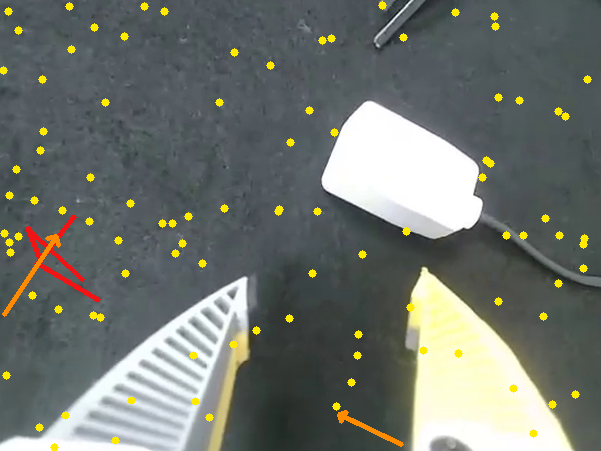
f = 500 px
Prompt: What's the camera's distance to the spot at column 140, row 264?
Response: 15.7cm

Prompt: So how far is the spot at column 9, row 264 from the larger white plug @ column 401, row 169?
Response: 12.4cm

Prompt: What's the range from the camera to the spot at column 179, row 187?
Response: 16.7cm

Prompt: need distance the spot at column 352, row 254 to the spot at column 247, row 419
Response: 6.4cm

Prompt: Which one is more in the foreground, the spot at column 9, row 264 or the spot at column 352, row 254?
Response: The spot at column 9, row 264

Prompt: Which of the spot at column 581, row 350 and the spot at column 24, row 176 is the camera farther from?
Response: The spot at column 581, row 350

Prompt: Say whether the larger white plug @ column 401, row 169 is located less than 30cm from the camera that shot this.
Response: Yes

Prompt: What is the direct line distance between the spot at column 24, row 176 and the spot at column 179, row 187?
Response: 4.7cm

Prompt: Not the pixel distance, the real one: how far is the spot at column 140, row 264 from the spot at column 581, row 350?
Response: 16.0cm

